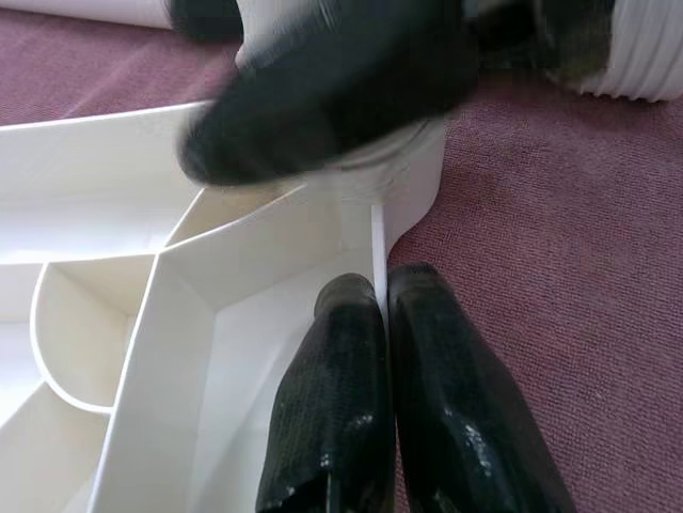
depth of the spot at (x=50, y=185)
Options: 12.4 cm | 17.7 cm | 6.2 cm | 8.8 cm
17.7 cm
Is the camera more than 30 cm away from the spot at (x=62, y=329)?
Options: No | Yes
No
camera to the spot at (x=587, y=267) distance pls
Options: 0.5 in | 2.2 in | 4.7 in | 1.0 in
4.7 in
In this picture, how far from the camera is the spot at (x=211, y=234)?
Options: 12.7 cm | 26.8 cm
12.7 cm
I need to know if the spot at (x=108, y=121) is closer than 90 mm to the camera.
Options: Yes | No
No
